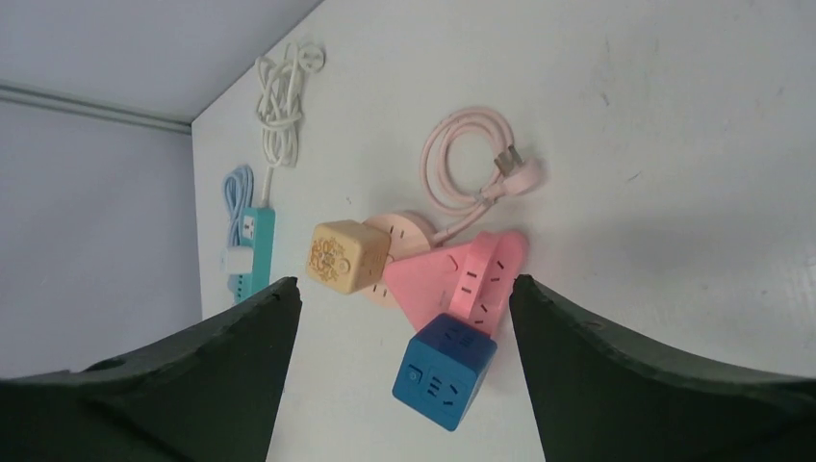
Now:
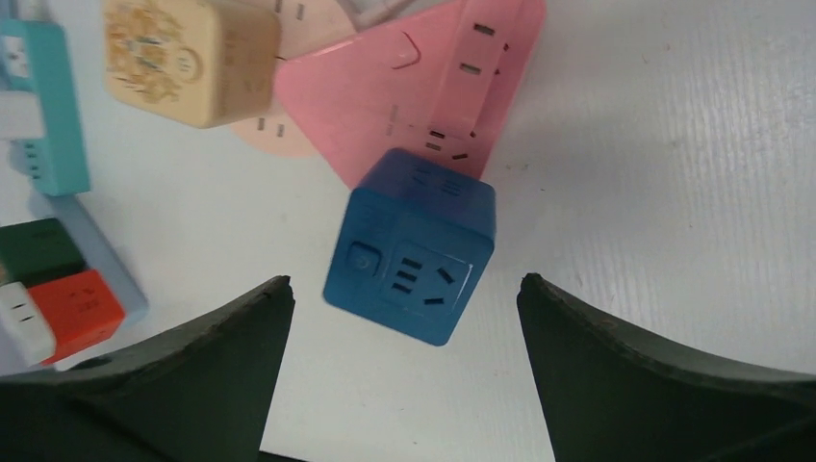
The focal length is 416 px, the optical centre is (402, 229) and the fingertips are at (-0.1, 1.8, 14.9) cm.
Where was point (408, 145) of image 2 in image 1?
[450, 312]
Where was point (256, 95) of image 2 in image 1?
[373, 276]
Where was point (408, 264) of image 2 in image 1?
[435, 380]
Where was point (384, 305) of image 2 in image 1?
[423, 402]
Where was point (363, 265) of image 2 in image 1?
[413, 377]
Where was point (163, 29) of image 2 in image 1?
[336, 249]
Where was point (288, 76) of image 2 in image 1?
[390, 269]
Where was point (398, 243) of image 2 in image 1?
[430, 368]
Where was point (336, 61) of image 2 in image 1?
[415, 265]
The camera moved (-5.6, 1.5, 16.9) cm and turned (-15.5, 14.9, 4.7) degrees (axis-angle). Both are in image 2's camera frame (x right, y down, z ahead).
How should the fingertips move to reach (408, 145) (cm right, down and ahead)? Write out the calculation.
In image 1: (450, 312)
Lens distortion: small
Without the rotation = (450, 312) rotated by (15.5, -14.9, -4.7) degrees = (343, 198)
Disparity in x = 343 − 408 = -65 px
Pixels from centre = 343 − 402 = -59 px
Depth = (focal length × move right − pixels from centre × move ahead) ÷ disparity = (416 × (-5.6) − (-59) × 16.9) ÷ (-65) = (-2329.6 − (-997.1)) ÷ (-65) = -1332.5 ÷ (-65) = 20.5 cm
Right of the camera = (x − centre x) × depth ÷ focal length = (408 − 402) × 20.5 ÷ 416 = 0.3 cm
Down from the camera = (y − centre y) × depth ÷ focal length = (145 − 229) × 20.5 ÷ 416 = -4.1 cm
From the fingertips = (right, down, depth) − fingertips = (0.3, -4.1, 20.5) − (-0.1, 1.8, 14.9) = (0.4, -5.9, 5.6) cm
Between the fingers? no
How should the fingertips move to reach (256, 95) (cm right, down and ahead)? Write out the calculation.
In image 1: (373, 276)
Lens distortion: small
Without the rotation = (373, 276) rotated by (15.5, -14.9, -4.7) degrees = (258, 169)
Disparity in y = 169 − 95 = 74 px
Pixels from centre = 169 − 229 = -60 px
Depth = (focal length × move down − pixels from centre × move ahead) ÷ disparity = (416 × 1.5 − (-60) × 16.9) ÷ 74 = (624 − (-1014)) ÷ 74 = 1638 ÷ 74 = 22.1 cm
Right of the camera = (x − centre x) × depth ÷ focal length = (256 − 402) × 22.1 ÷ 416 = -7.8 cm
Down from the camera = (y − centre y) × depth ÷ focal length = (95 − 229) × 22.1 ÷ 416 = -7.1 cm
From the fingertips = (right, down, depth) − fingertips = (-7.8, -7.1, 22.1) − (-0.1, 1.8, 14.9) = (-7.7, -8.9, 7.2) cm
Between the fingers? no
